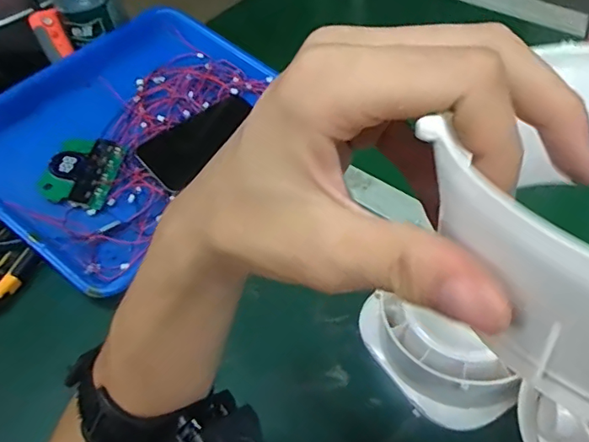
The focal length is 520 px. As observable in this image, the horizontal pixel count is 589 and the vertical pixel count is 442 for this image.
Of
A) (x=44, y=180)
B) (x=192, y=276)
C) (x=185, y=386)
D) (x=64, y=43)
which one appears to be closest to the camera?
(x=192, y=276)

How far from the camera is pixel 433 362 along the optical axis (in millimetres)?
371

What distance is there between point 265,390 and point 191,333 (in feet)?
0.655

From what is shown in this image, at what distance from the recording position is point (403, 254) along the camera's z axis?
0.421ft

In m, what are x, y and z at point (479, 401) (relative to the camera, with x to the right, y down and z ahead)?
(0.138, 0.135, 0.383)

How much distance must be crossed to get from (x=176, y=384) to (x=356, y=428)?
194mm

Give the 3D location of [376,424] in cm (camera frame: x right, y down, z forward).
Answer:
(6.2, 15.5, 39.2)

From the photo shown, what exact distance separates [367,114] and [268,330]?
32.2 cm

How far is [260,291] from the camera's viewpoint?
17.89 inches

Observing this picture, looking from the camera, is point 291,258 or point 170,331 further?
point 170,331

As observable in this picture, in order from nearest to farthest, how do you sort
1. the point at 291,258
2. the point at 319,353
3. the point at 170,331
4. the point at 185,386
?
1. the point at 291,258
2. the point at 170,331
3. the point at 185,386
4. the point at 319,353

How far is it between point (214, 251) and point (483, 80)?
0.100m

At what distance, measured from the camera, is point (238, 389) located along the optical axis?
40.9 centimetres

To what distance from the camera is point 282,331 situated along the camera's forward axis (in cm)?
43.8

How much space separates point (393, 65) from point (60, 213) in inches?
18.13

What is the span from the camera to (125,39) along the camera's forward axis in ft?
2.047

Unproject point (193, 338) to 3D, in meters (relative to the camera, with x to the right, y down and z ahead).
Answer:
(-0.045, 0.052, 0.232)

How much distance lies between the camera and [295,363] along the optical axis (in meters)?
0.423

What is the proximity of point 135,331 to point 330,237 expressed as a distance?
0.118m

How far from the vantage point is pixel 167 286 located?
8.08 inches

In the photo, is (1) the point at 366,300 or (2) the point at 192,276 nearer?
(2) the point at 192,276

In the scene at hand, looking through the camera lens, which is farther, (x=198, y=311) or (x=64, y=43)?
(x=64, y=43)

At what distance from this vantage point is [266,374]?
1.368 feet
